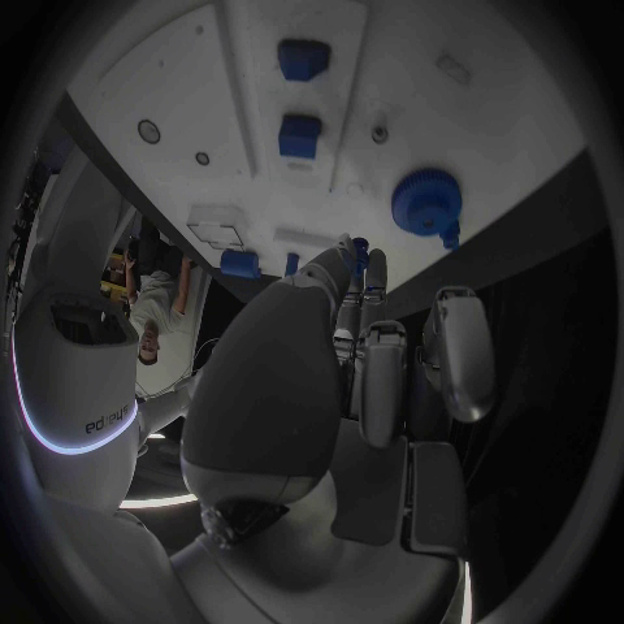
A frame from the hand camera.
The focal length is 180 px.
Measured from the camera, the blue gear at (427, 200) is 10.8 cm away.
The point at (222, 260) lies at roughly 26.5 cm from the camera.
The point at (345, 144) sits 10.1 cm from the camera.
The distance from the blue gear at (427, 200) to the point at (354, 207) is 6.9 cm.
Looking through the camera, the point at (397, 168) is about 10.8 cm away.
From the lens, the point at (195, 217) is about 17.2 cm away.
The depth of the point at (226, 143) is 9.8 cm.
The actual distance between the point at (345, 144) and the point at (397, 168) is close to 4.1 cm.
